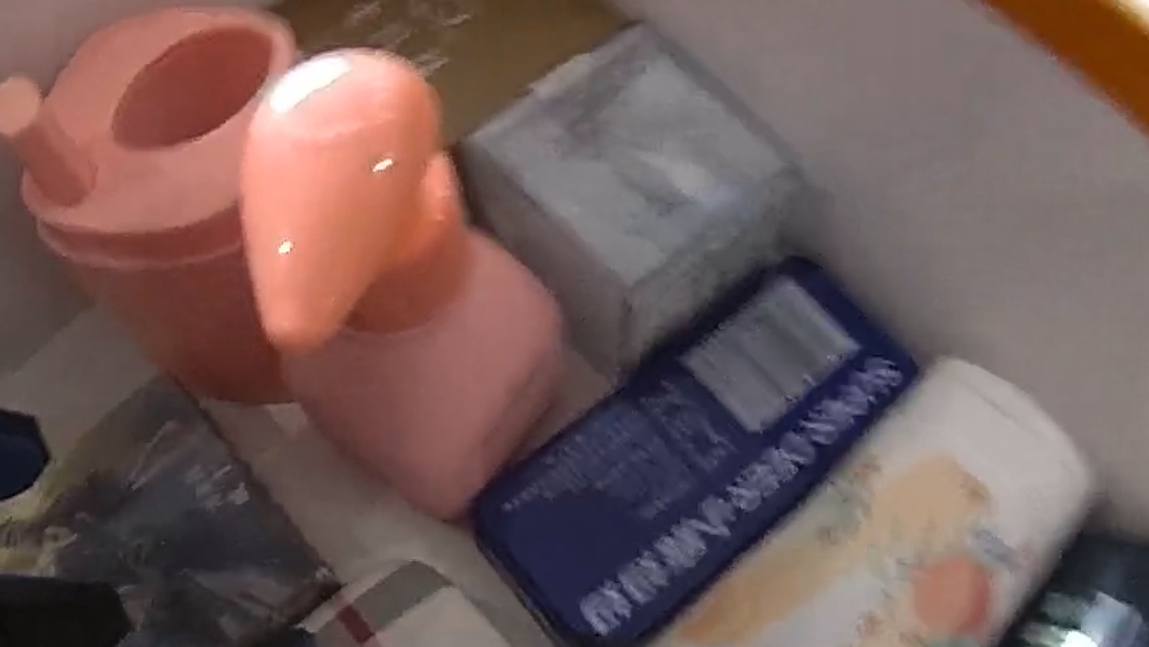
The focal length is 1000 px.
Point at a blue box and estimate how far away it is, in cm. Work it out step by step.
Location: (688, 455)
Opposite edges: (627, 376), (767, 532)
Size in pixels = √((767 - 627)² + (532 - 376)²) = 210 px
Real size ≈ 4.0 cm
Distance from the camera = focal length × real size / size in pixels = 1000 × 4.0 / 210 = 19.0 cm
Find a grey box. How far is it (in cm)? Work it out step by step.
Location: (633, 201)
Opposite edges: (556, 70), (711, 300)
Size in pixels = √((711 - 556)² + (300 - 70)²) = 277 px
Real size ≈ 5.3 cm
Distance from the camera = focal length × real size / size in pixels = 1000 × 5.3 / 277 = 19.1 cm
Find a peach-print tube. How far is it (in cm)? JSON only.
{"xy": [887, 548], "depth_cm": 16.3}
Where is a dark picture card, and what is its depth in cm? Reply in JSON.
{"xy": [167, 523], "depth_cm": 18.6}
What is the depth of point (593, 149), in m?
0.178
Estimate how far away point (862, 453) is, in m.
0.177
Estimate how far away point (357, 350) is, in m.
0.154
